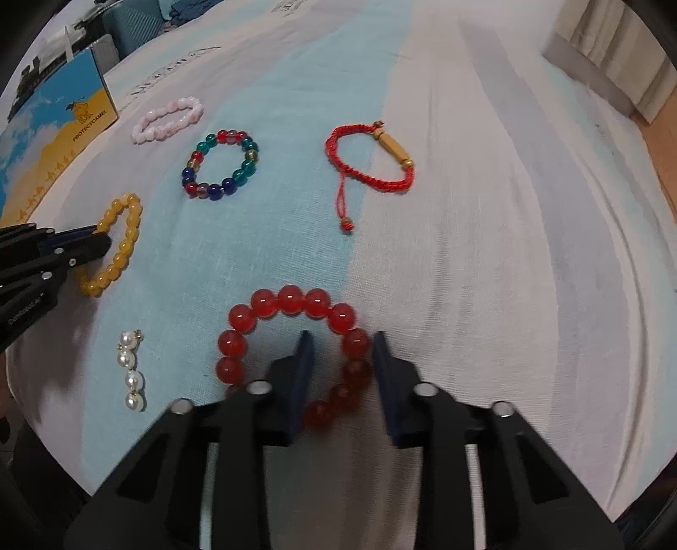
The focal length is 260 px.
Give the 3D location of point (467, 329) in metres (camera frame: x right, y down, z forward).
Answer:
(0.064, 0.029, 0.124)

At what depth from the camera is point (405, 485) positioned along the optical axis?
0.300ft

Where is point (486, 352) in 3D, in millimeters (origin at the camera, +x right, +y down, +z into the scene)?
(76, 41, 121)

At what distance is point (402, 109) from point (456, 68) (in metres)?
0.267

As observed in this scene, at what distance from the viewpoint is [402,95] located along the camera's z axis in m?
0.223

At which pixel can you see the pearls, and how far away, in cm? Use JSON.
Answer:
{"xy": [130, 372], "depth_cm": 9.8}

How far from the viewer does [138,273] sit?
0.399 feet

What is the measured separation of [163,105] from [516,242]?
14.57 inches

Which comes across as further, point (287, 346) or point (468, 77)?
point (468, 77)

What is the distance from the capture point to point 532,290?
5.40 inches

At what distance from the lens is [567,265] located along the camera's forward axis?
15.0 centimetres

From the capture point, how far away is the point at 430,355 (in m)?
0.119

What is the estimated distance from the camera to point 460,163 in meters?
0.177

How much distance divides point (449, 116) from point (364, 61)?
0.163 m

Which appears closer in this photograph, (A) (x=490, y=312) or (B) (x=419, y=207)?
(A) (x=490, y=312)

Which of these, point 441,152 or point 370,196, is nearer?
point 370,196

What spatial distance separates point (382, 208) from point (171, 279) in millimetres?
129

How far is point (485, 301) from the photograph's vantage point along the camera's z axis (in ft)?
0.431
